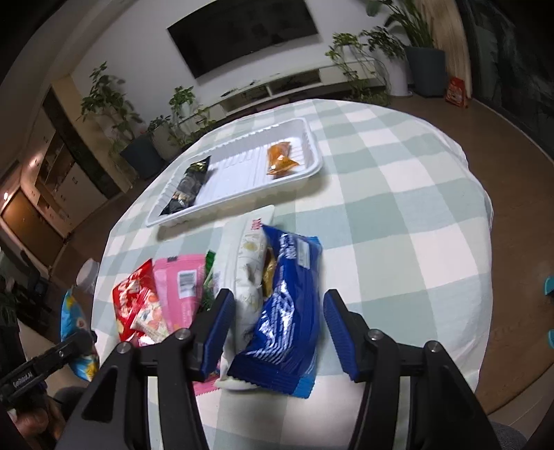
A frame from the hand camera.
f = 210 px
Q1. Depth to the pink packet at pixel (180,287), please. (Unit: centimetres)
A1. About 15.0 cm

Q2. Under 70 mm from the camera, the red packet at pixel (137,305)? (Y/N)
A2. N

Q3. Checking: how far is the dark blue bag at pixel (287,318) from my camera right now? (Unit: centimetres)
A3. About 11.7 cm

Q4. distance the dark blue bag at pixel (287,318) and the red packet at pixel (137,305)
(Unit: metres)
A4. About 0.146 m

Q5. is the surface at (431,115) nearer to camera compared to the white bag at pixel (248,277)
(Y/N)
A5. N

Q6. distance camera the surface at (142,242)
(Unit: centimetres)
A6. About 31.8 cm

